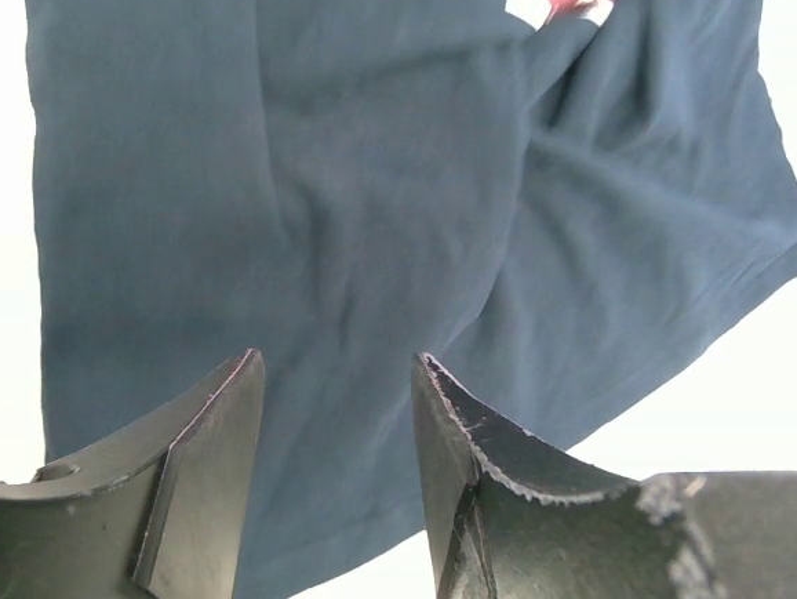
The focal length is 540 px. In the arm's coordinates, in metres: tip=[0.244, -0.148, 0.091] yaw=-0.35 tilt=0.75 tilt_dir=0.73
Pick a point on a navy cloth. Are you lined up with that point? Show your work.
Navy cloth: pixel (310, 153)
Spot straight below the gripper: (261, 296)
Offset right in the picture ≈ 0.021 m
Offset up in the picture ≈ 0.058 m
Picture right, in the arm's axes = (cos(yaw), sin(yaw)) = (cos(-0.35), sin(-0.35)) = (0.939, -0.343)
Picture up, in the arm's axes = (-sin(yaw), cos(yaw)) = (0.343, 0.939)
Move = offset right × picture right + offset up × picture up = 0.021 × (0.939, -0.343) + 0.058 × (0.343, 0.939) = (0.040, 0.047) m
Goal = tip + move = (0.244, -0.148) + (0.040, 0.047) = (0.284, -0.101) m
Distance to move = √(0.040² + 0.047²) = 0.062 m
Lined up (within 0.02 m)? 0.062 ≥ 0.02, so no
